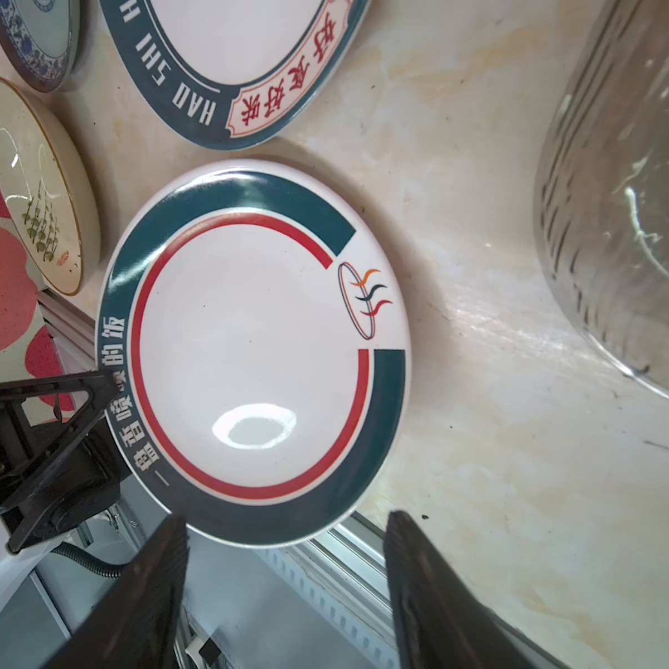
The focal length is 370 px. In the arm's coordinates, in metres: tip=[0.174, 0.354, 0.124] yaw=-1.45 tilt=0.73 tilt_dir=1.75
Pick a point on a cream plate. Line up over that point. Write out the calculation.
Cream plate: pixel (36, 161)
Spot straight below the gripper: (445, 345)
Error right in the image ≈ -0.401 m
Error up in the image ≈ 0.040 m
Image right, in the arm's axes = (cos(yaw), sin(yaw)) = (cos(-1.45), sin(-1.45)) = (0.121, -0.993)
Image up, in the arm's axes = (-sin(yaw), cos(yaw)) = (0.993, 0.121)
Move = error right × image right + error up × image up = -0.401 × (0.121, -0.993) + 0.040 × (0.993, 0.121) = (-0.009, 0.403) m
Goal = tip + move = (0.174, 0.354) + (-0.009, 0.403) = (0.165, 0.757) m
Length of the move = √((-0.009)² + 0.403²) = 0.403 m
Already lined up (within 0.02 m)? 0.403 ≥ 0.02, so no
